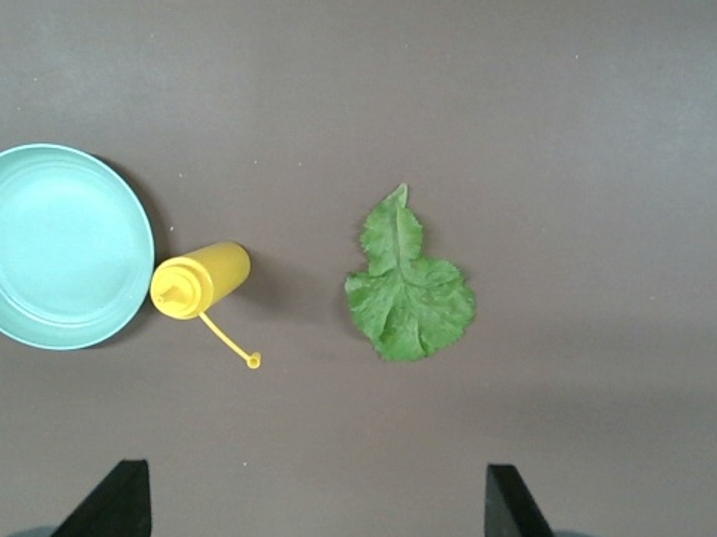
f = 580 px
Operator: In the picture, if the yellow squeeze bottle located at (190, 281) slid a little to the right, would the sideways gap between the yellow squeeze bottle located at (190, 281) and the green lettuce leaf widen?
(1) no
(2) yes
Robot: 1
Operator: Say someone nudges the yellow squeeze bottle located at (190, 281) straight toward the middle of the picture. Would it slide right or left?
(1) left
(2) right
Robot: 2
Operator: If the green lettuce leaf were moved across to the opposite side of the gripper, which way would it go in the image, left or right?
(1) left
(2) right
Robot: 1
